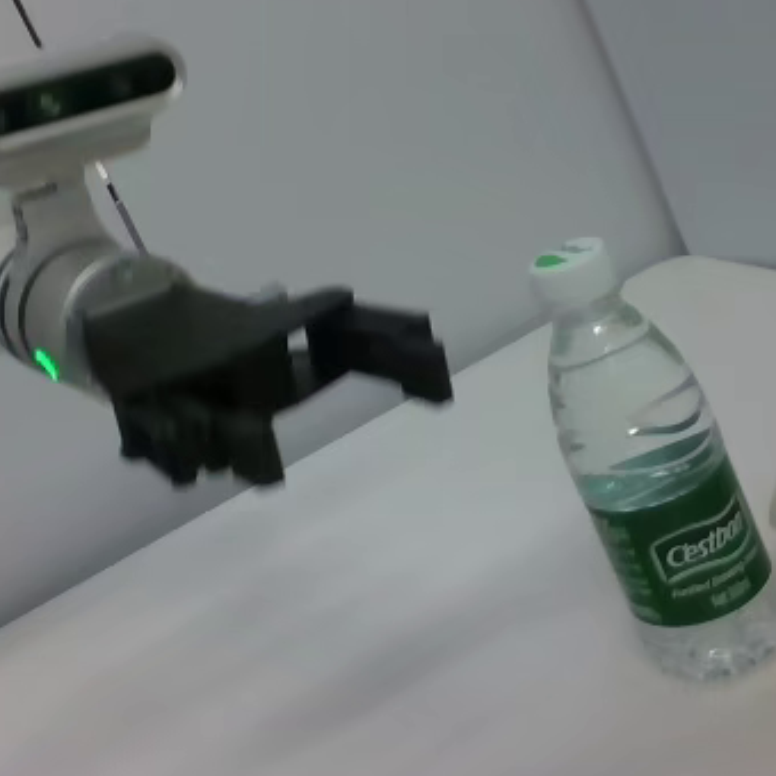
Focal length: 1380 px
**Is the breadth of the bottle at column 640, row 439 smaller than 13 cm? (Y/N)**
Y

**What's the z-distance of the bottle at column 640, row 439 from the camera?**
50.9 cm

